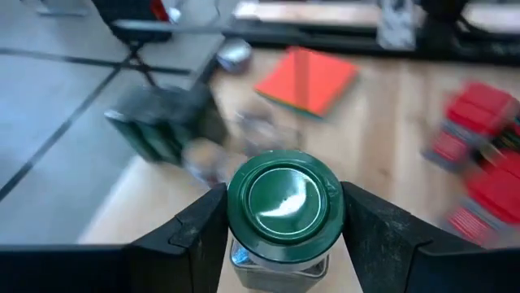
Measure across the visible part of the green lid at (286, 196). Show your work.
True size ≈ 4.0 cm
Edge pixels: (286, 150), (286, 262)
Size in the image = 262 - 150 = 112 px
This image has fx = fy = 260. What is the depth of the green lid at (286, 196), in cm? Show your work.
Distance from the camera = focal length × true size / size in the image = 260 × 4.0 / 112 = 9.3 cm
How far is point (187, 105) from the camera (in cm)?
26.3
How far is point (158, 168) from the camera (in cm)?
32.3
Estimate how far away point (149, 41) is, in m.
2.229
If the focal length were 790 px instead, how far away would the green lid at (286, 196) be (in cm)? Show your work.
Distance from the camera = focal length × true size / size in the image = 790 × 4.0 / 112 = 28.2 cm
